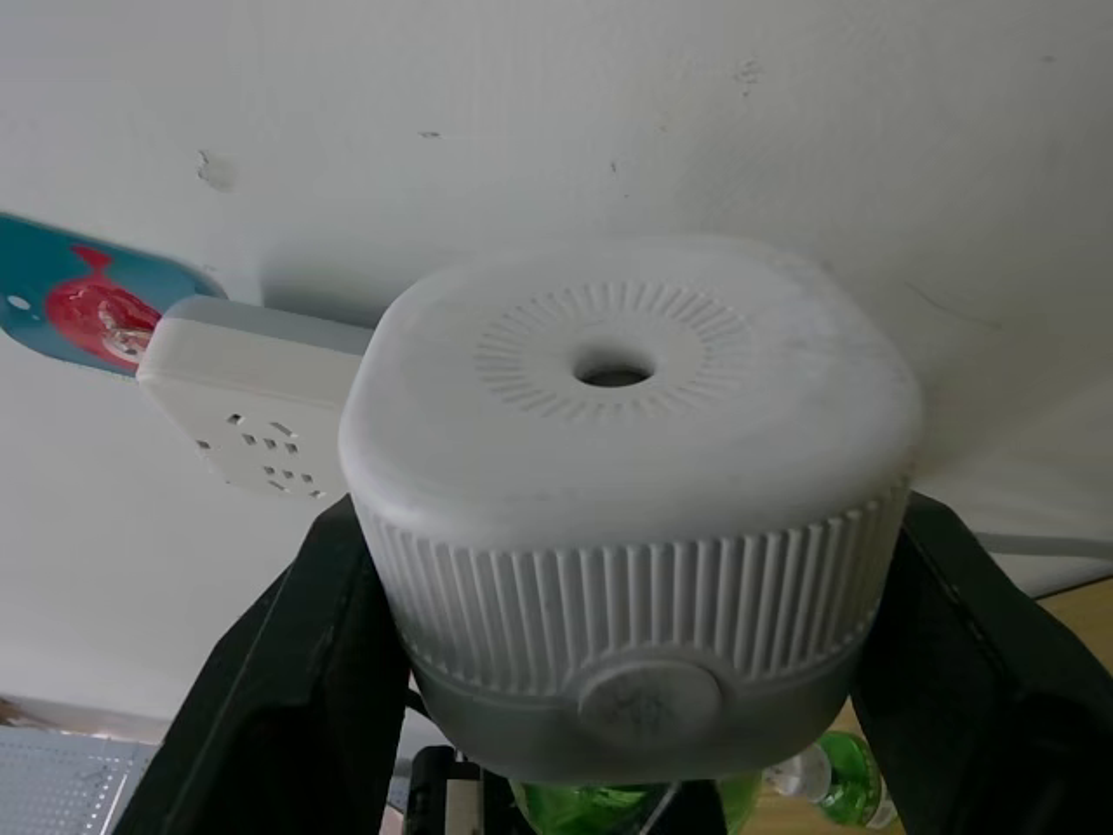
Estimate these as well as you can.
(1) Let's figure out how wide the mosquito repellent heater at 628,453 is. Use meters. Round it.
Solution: 0.05 meters
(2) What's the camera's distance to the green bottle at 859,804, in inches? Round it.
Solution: 13 inches
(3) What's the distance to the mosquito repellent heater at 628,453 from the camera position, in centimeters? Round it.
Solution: 6 centimeters
